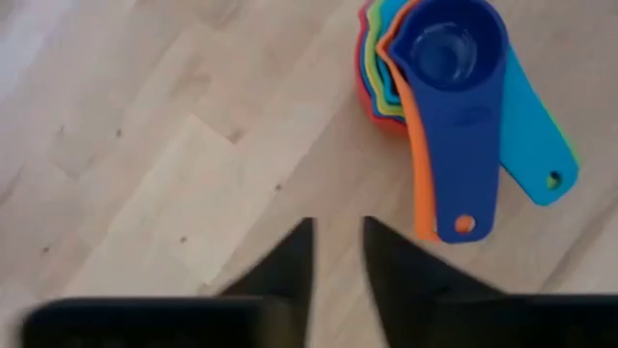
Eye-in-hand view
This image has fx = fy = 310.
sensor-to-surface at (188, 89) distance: 10 inches
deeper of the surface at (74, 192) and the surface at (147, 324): The surface at (74, 192)
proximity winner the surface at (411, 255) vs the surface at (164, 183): The surface at (411, 255)
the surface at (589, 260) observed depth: 8 inches
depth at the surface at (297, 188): 9 inches
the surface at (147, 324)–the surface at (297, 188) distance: 8 inches
